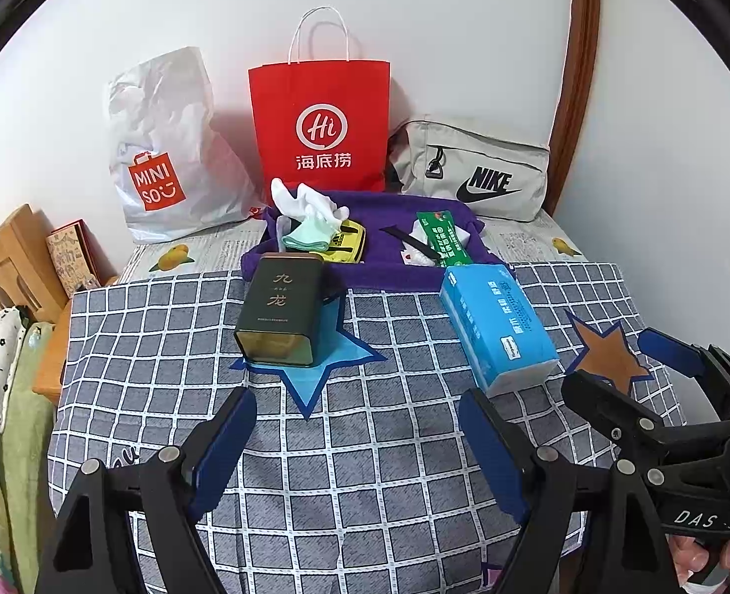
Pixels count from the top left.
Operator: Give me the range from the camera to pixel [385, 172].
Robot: Approximately 58.8 cm.
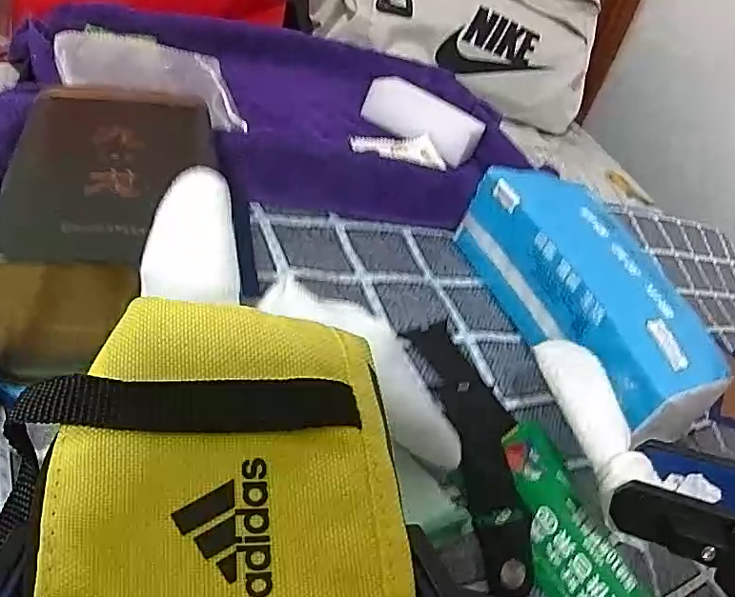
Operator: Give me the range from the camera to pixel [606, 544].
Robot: Approximately 21.5 cm.
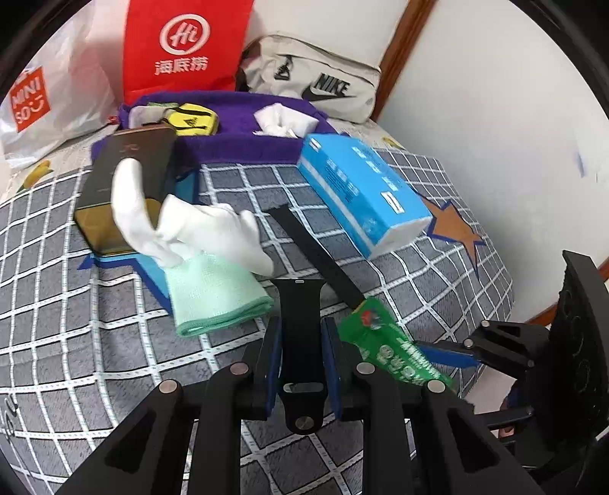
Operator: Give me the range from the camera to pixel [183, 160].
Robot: Approximately 22.5 cm.
